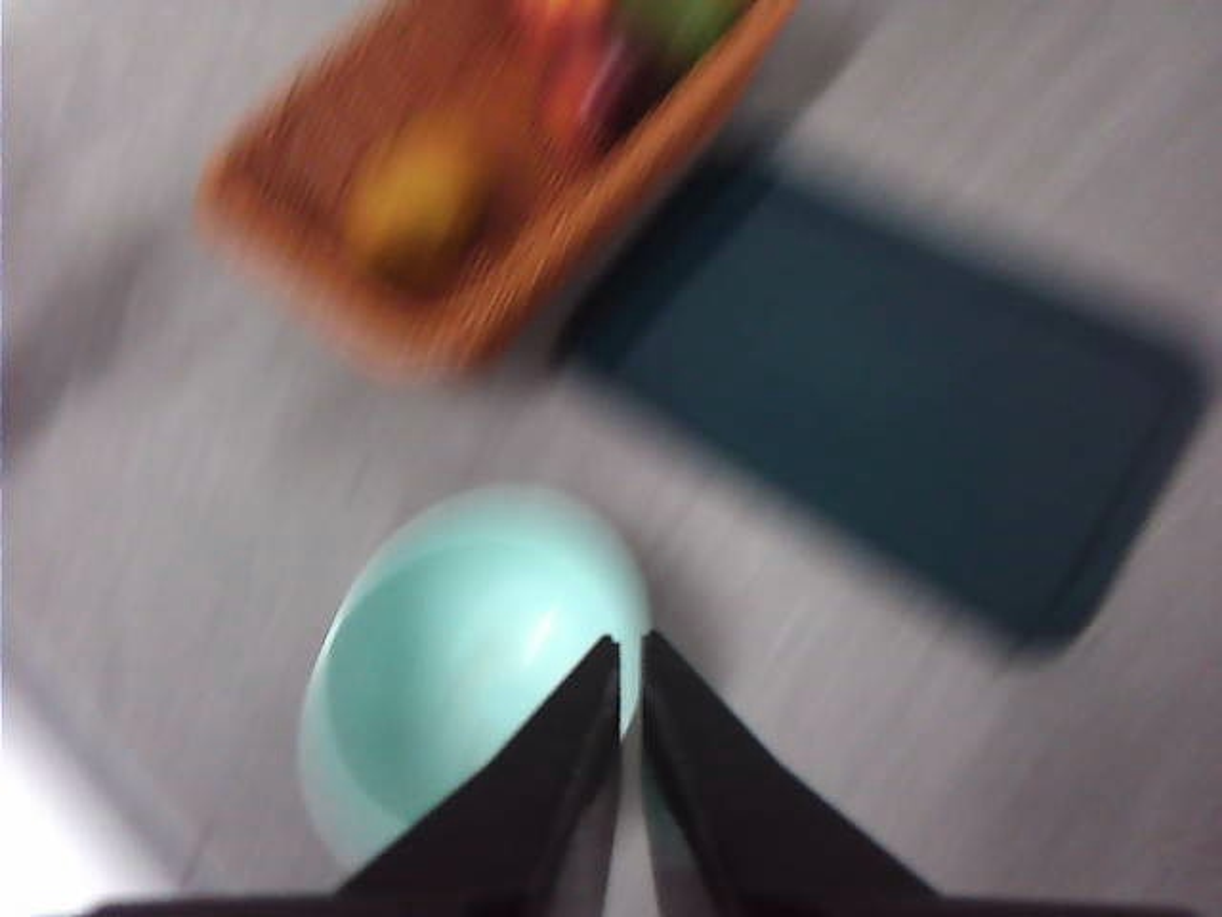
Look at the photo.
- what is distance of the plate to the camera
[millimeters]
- 390 mm
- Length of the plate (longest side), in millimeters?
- 271 mm
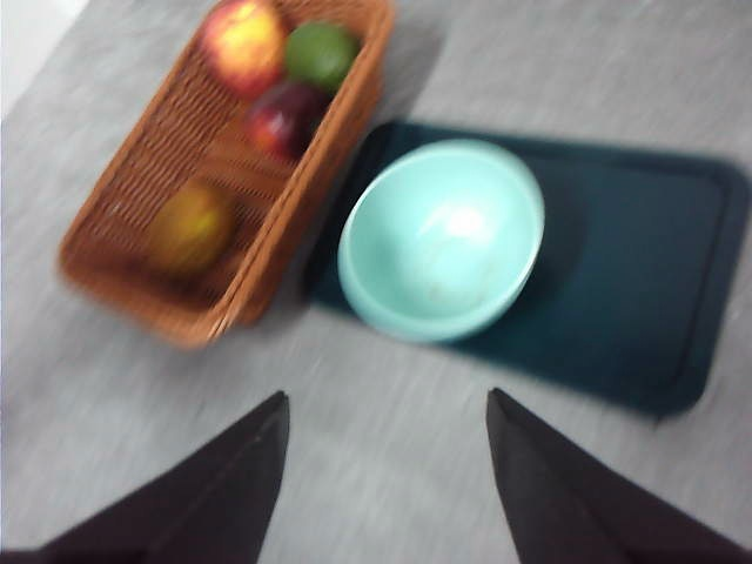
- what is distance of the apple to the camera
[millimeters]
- 436 mm
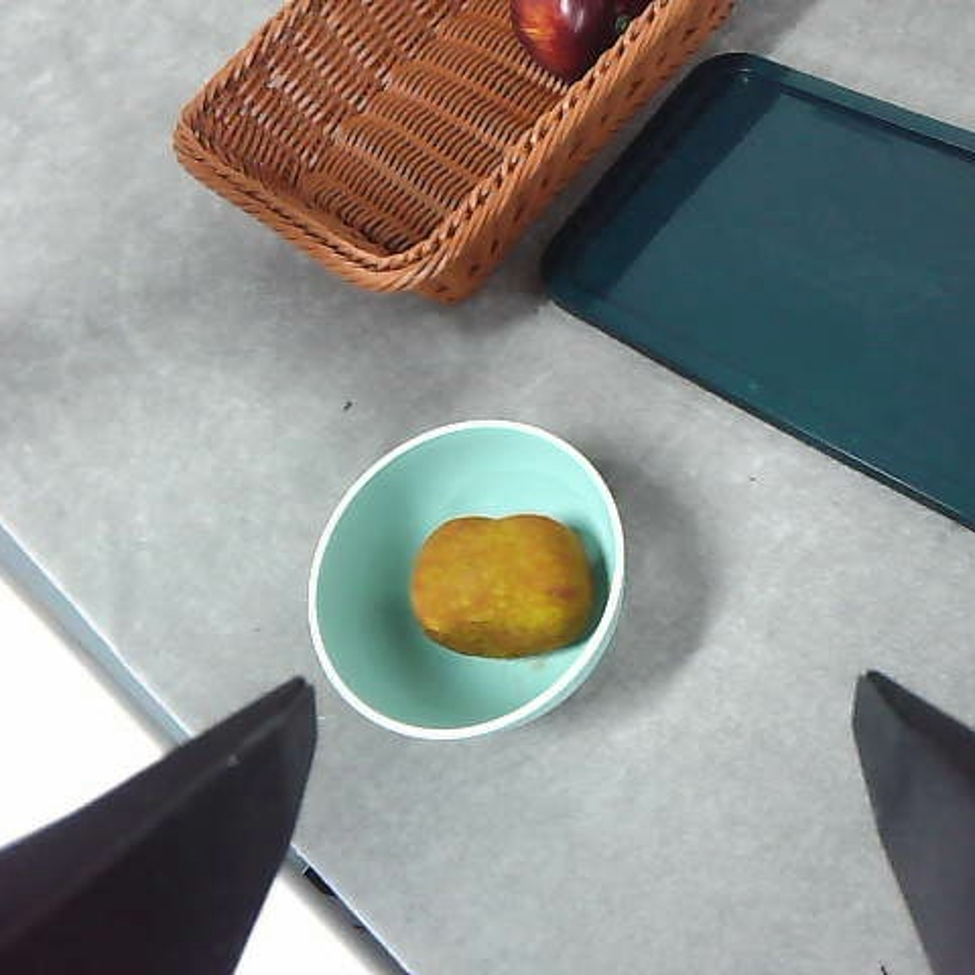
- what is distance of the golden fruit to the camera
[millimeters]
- 334 mm
